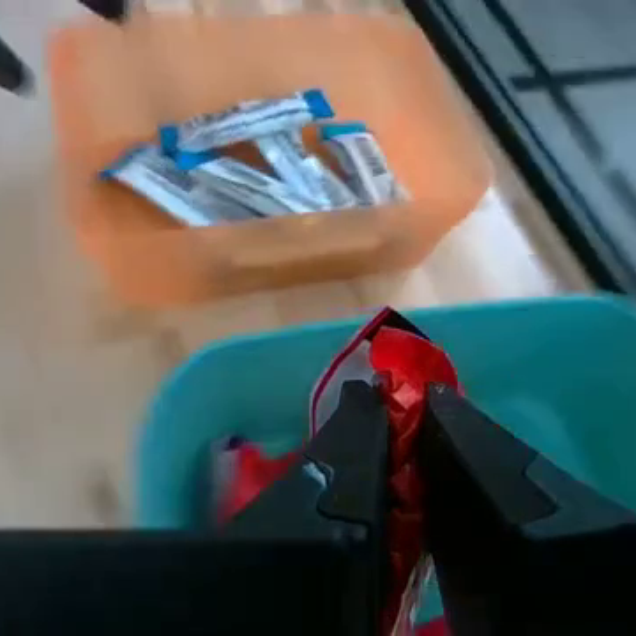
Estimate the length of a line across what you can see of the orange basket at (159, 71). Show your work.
True span ≈ 18.9 cm
Edge pixels: (60, 172), (467, 119)
Span in the image = √((467 − 60)² + (172 − 119)²) = 410 px
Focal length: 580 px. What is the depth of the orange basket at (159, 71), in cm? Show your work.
Distance = focal length × true span ÷ span in the image = 580 × 18.9 ÷ 410 = 26.7 cm
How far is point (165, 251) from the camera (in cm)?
22.8
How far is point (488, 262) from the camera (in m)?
0.33
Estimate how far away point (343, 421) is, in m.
0.09
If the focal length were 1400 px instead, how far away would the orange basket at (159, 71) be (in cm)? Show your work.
Distance = focal length × true span ÷ span in the image = 1400 × 18.9 ÷ 410 = 64.5 cm
